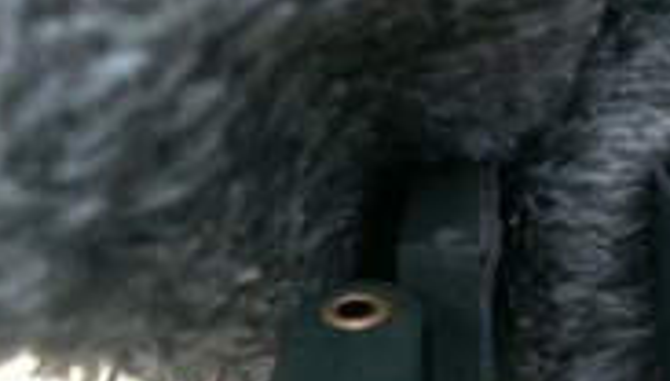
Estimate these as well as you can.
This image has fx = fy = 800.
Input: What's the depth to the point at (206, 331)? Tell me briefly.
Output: 0.087 metres or so.
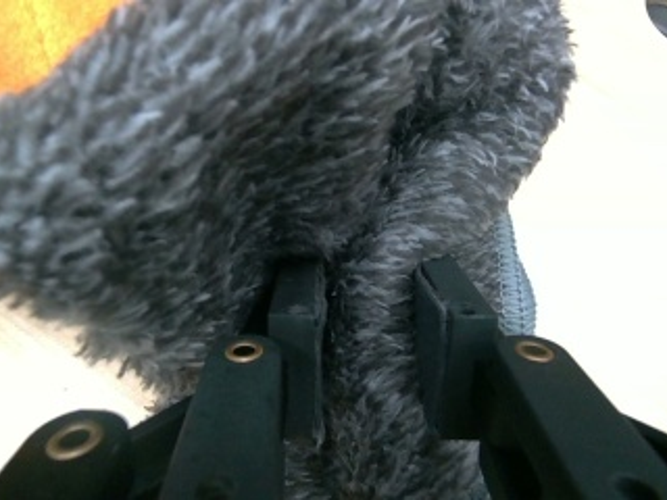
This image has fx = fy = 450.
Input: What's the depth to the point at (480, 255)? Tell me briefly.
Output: 0.100 metres or so.
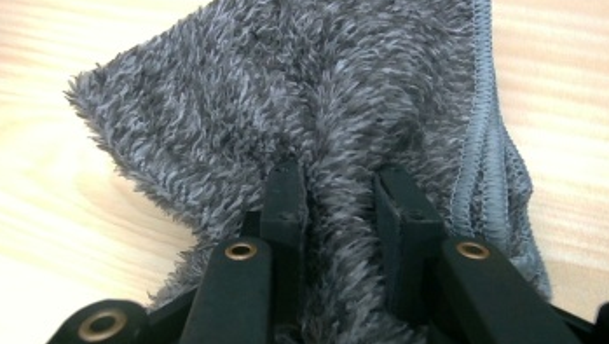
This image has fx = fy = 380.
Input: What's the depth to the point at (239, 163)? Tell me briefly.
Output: 0.095 metres or so.
